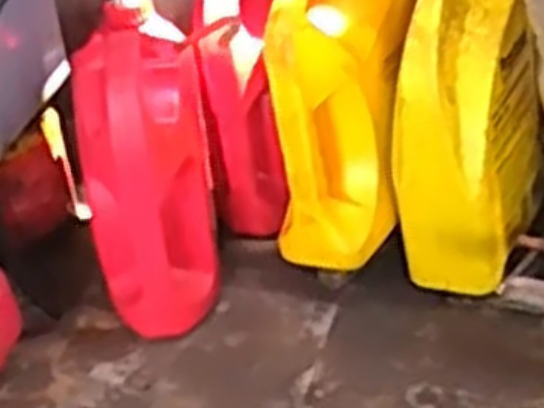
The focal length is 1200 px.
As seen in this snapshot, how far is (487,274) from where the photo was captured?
1.14m

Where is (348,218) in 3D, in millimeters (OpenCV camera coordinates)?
(72, 14, 1137)

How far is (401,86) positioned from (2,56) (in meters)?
0.36

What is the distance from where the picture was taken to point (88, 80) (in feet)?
3.49

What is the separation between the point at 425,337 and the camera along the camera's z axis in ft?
3.71

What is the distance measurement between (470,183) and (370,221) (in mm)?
111

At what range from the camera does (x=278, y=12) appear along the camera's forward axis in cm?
104.7

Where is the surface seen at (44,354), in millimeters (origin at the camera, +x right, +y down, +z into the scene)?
(-221, 146, 1162)

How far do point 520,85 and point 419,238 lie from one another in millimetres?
170

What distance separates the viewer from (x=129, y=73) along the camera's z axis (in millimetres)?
1015

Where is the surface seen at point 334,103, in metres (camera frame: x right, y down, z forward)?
(0.057, -0.092, 1.100)

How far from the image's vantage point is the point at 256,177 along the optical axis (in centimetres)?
122.9

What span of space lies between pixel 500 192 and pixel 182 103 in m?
0.30

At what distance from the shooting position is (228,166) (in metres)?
1.21

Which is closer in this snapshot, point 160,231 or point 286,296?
point 160,231

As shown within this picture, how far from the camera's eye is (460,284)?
1.15 metres

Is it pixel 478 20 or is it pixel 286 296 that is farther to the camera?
pixel 286 296

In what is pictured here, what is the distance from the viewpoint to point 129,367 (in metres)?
1.14

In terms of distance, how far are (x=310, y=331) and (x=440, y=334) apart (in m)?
0.12

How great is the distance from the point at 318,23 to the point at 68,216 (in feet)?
1.20
